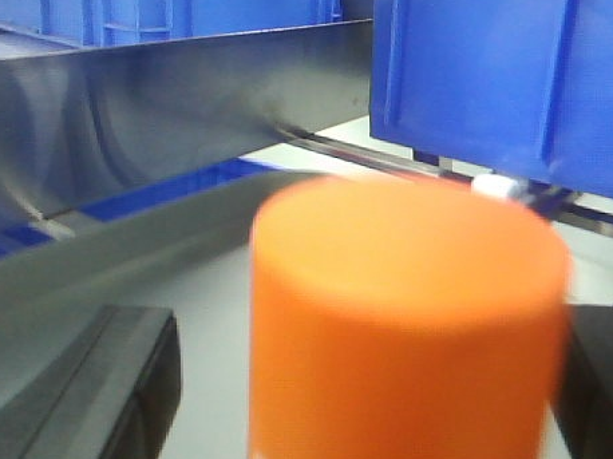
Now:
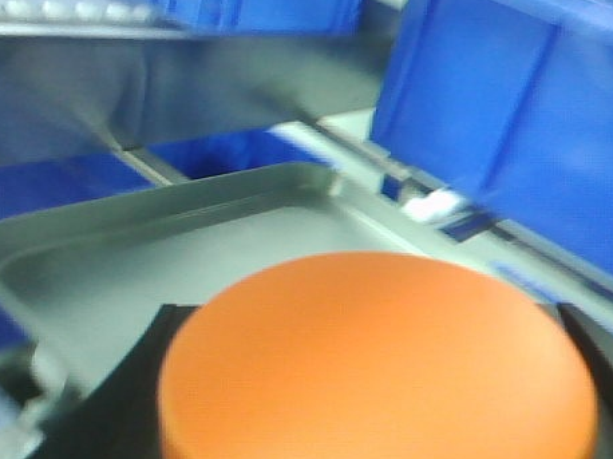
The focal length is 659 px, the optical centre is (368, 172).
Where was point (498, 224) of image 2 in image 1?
[577, 202]
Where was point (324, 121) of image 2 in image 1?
[319, 136]
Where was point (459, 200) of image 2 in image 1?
[512, 184]
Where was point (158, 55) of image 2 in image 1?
[55, 80]
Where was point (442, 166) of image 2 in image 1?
[479, 148]
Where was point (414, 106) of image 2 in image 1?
[420, 74]
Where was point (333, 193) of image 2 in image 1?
hidden
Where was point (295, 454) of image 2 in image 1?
moved
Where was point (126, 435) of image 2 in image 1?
on the gripper
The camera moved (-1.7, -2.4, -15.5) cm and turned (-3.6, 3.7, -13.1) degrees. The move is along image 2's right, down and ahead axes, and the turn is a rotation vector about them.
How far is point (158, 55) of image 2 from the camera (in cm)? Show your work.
In image 1: (55, 80)
Lens distortion: small
Corrected for the turn = (55, 80) rotated by (3.6, -3.7, 13.1) degrees = (32, -43)
Shift in x = 32 - 158 = -126 px
Pixels from centre = 32 - 368 = -336 px
Depth = (focal length * move right - pixels from centre * move ahead) / shift = (659 * (-1.7) - (-336) * (-15.5)) / (-126) = (-1120.3 - 5208) / (-126) = -6328.3 / (-126) = 50.2 cm
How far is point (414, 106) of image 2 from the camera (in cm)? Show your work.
In image 1: (420, 74)
Lens distortion: small
Corrected for the turn = (420, 74) rotated by (3.6, -3.7, 13.1) degrees = (404, 42)
Shift in y = 42 - 106 = -64 px
Pixels from centre = 42 - 172 = -130 px
Depth = (focal length * move down - pixels from centre * move ahead) / shift = (659 * (-2.4) - (-130) * (-15.5)) / (-64) = (-1581.6 - 2015) / (-64) = -3596.6 / (-64) = 56.2 cm
